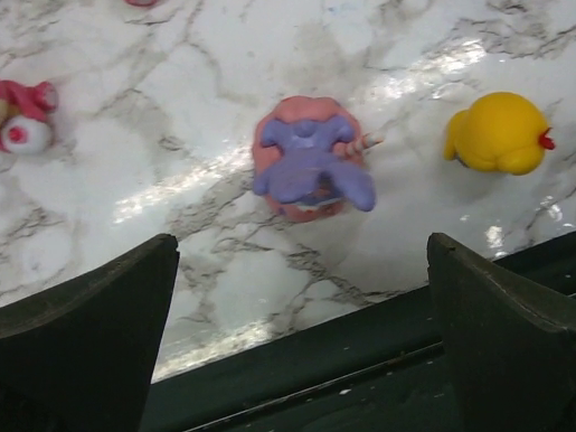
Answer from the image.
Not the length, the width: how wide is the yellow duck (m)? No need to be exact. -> 0.03 m
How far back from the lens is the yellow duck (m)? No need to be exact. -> 0.18 m
